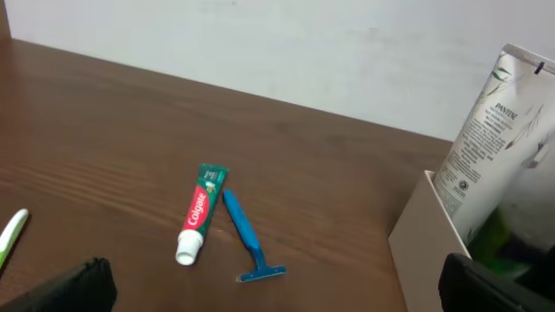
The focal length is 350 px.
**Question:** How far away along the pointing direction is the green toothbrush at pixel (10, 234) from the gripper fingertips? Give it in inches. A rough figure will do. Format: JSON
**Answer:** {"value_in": 6}

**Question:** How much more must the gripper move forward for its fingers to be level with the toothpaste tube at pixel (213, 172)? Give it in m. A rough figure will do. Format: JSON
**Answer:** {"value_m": 0.27}

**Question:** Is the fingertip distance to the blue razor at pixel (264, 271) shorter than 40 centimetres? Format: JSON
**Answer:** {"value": true}

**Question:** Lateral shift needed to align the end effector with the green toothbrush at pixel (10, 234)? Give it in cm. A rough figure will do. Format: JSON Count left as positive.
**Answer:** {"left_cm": 21}

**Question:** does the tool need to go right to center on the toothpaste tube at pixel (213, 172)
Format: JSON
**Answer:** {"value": false}

